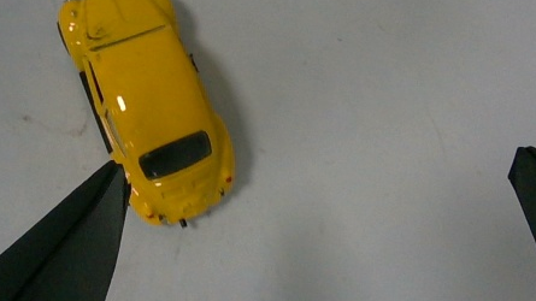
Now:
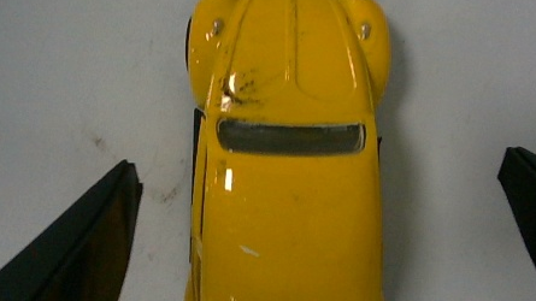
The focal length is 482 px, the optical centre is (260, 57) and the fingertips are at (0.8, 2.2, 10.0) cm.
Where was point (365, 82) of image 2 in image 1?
[159, 11]
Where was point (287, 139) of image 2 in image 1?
[126, 40]
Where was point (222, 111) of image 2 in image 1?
[93, 42]
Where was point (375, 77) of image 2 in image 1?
[164, 10]
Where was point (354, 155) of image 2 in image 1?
[161, 32]
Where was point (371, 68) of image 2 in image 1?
[160, 5]
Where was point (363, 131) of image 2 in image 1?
[166, 26]
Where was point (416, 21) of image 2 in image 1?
out of view
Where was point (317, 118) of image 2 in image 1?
[140, 30]
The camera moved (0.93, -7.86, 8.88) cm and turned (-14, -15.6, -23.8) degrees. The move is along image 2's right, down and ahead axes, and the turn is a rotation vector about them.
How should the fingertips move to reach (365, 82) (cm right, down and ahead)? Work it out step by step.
Same point in image 1: (159, 11)
Lens distortion: small
Corrected for the turn = (159, 11) rotated by (14, 15.6, 23.8) degrees = (340, -121)
Parallax in y = -121 - 82 = -203 px
Pixels from centre = -121 - 57 = -178 px
Depth = (focal length · move down - pixels from centre · move ahead) / parallax = (482 · (-7.86) - (-178) · 8.88) / (-203) = (-3788.52 - (-1580.64)) / (-203) = -2207.88 / (-203) = 10.9 cm
Right of the camera = (x - centre x) · depth / focal length = (365 - 260) · 10.9 / 482 = 2.4 cm
Down from the camera = (y - centre y) · depth / focal length = (82 - 57) · 10.9 / 482 = 0.6 cm
Offset = (right, down, depth) - fingertips = (2.4, 0.6, 10.9) - (0.8, 2.2, 10.0) = (1.6, -1.6, 0.9) cm
Would the fingertips close on that exact spot? no
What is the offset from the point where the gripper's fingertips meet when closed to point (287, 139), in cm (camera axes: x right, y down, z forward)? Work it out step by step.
Same point in image 1: (126, 40)
Lens distortion: small
Corrected for the turn = (126, 40) rotated by (14, 15.6, 23.8) degrees = (297, -103)
Parallax in y = -103 - 139 = -242 px
Pixels from centre = -103 - 57 = -160 px
Depth = (focal length · move down - pixels from centre · move ahead) / parallax = (482 · (-7.86) - (-160) · 8.88) / (-242) = (-3788.52 - (-1420.8)) / (-242) = -2367.72 / (-242) = 9.8 cm
Right of the camera = (x - centre x) · depth / focal length = (287 - 260) · 9.8 / 482 = 0.5 cm
Down from the camera = (y - centre y) · depth / focal length = (139 - 57) · 9.8 / 482 = 1.7 cm
Offset = (right, down, depth) - fingertips = (0.5, 1.7, 9.8) - (0.8, 2.2, 10.0) = (-0.3, -0.5, -0.2) cm
Would the fingertips close on that exact spot? yes
